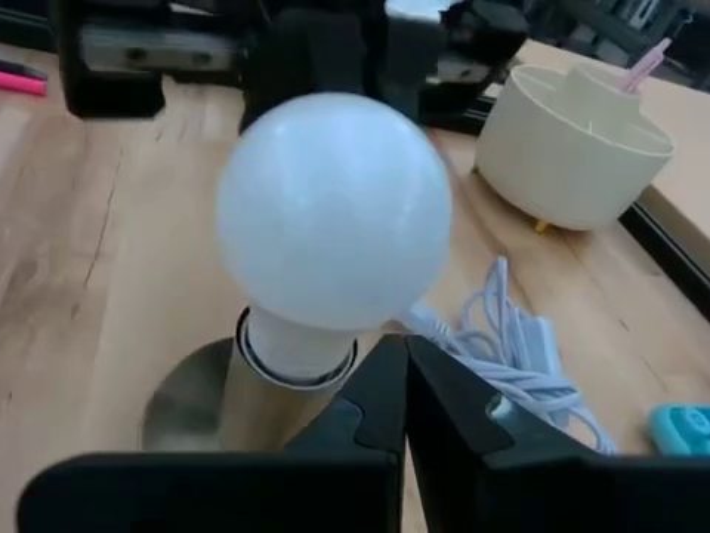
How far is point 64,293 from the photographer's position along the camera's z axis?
232mm

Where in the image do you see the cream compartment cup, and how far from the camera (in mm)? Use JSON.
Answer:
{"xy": [574, 141], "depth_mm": 361}

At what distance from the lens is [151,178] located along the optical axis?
1.032ft

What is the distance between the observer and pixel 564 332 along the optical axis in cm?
32.8

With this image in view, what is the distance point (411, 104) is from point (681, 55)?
4.104 meters

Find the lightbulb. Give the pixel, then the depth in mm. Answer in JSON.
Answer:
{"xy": [332, 208], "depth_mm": 103}

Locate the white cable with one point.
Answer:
(511, 348)

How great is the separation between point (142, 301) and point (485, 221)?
276 millimetres

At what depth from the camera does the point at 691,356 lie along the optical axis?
35.3 cm

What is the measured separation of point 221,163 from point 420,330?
190 mm

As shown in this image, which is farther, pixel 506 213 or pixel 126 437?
pixel 506 213

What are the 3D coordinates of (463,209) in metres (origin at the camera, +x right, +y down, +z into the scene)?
(0.092, -0.048, 0.407)

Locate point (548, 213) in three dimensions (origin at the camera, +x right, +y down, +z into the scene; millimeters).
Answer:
(161, -44, 399)

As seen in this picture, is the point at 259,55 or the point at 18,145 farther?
the point at 18,145

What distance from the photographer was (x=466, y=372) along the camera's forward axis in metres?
0.083

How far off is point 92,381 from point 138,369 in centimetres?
1.9

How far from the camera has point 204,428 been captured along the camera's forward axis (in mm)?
203

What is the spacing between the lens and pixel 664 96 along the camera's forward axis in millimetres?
938

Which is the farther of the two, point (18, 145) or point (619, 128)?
point (619, 128)

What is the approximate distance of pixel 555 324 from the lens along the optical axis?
0.331 metres
